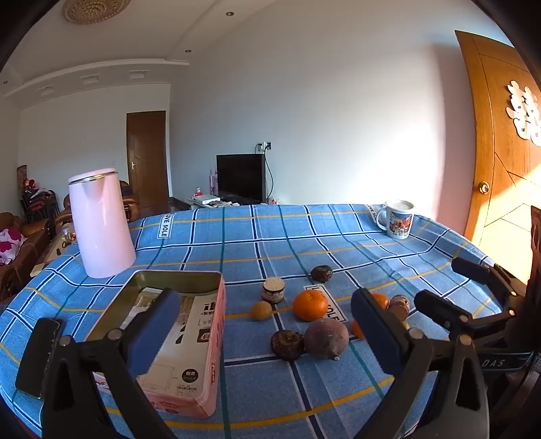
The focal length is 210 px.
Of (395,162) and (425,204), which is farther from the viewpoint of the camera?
(395,162)

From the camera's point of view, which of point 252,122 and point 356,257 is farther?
point 252,122

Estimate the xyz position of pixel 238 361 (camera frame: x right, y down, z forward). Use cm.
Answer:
(-3.0, 14.8, 20.0)

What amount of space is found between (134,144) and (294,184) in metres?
3.632

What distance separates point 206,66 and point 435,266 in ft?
11.232

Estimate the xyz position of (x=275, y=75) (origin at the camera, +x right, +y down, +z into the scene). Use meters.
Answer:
(0.103, -1.444, 1.517)

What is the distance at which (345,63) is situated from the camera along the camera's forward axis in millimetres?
1042

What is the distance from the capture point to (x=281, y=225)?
0.542 m

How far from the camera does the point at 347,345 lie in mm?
213

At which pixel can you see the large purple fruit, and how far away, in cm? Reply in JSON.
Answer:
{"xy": [326, 338], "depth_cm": 18.6}

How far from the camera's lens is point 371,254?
42.6cm

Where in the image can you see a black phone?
(40,358)

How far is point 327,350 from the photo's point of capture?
0.587ft

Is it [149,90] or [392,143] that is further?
[149,90]

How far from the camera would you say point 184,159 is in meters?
3.418

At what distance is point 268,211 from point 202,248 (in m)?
0.210

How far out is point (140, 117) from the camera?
10.635 feet

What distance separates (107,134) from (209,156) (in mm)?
2459

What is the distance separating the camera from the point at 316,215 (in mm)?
575
